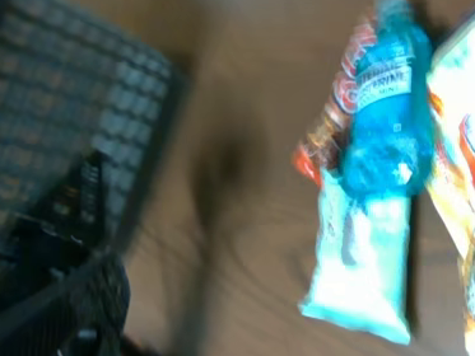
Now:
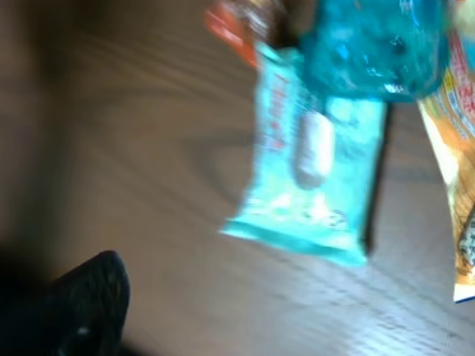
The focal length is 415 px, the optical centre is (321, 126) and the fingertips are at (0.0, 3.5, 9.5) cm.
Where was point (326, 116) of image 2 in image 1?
[367, 215]
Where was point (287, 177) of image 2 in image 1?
[339, 262]
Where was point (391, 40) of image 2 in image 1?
[386, 150]
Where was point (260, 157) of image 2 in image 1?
[322, 249]
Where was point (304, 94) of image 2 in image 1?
[348, 201]
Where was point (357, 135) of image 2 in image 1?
[390, 227]
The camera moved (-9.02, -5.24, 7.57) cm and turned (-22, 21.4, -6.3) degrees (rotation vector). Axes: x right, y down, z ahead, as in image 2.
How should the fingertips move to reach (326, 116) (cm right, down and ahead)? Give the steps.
In image 1: (367, 215)
Lens distortion: small
With the camera's turn undone = (367, 215) rotated by (22, -21.4, 6.3) degrees = (206, 48)
Parallax in x = 206 - 326 = -120 px
Pixels from centre = 206 - 321 = -115 px
Depth = (focal length * move right - pixels from centre * move ahead) / parallax = (415 * (-9.02) - (-115) * 7.57) / (-120) = (-3743.3 - (-870.55)) / (-120) = -2872.75 / (-120) = 23.9 cm
Right of the camera = (x - centre x) * depth / focal length = (326 - 321) * 23.9 / 415 = 0.3 cm
Down from the camera = (y - centre y) * depth / focal length = (116 - 126) * 23.9 / 415 = -0.6 cm
Offset = (right, down, depth) - fingertips = (0.3, -0.6, 23.9) - (0.0, 3.5, 9.5) = (0.3, -4.1, 14.4) cm
Is that point where the fingertips would close? no
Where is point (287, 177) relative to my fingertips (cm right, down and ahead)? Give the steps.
In image 1: (339, 262)
Lens distortion: small
With the camera's turn undone = (339, 262) rotated by (22, -21.4, 6.3) degrees = (174, 92)
Parallax in x = 174 - 287 = -113 px
Pixels from centre = 174 - 321 = -147 px
Depth = (focal length * move right - pixels from centre * move ahead) / parallax = (415 * (-9.02) - (-147) * 7.57) / (-113) = (-3743.3 - (-1112.79)) / (-113) = -2630.51 / (-113) = 23.3 cm
Right of the camera = (x - centre x) * depth / focal length = (287 - 321) * 23.3 / 415 = -1.9 cm
Down from the camera = (y - centre y) * depth / focal length = (177 - 126) * 23.3 / 415 = 2.9 cm
Offset = (right, down, depth) - fingertips = (-1.9, 2.9, 23.3) - (0.0, 3.5, 9.5) = (-1.9, -0.6, 13.8) cm
Is that point where the fingertips would close? no
